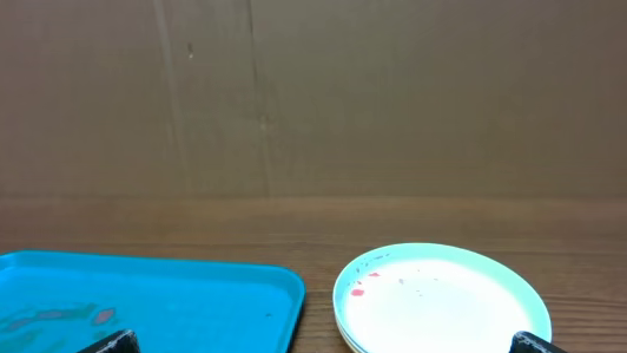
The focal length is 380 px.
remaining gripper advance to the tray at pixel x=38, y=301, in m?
roughly 0.262 metres

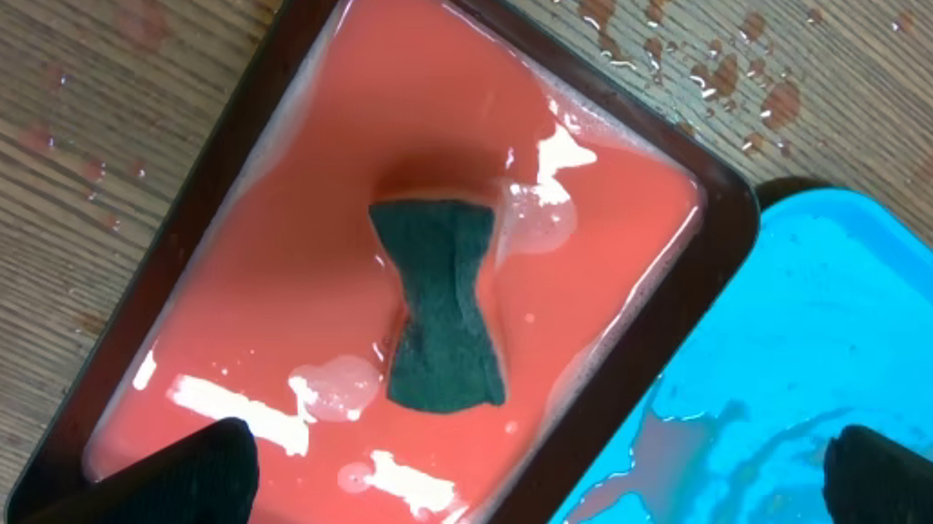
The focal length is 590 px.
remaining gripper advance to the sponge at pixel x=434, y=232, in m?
roughly 0.129 metres

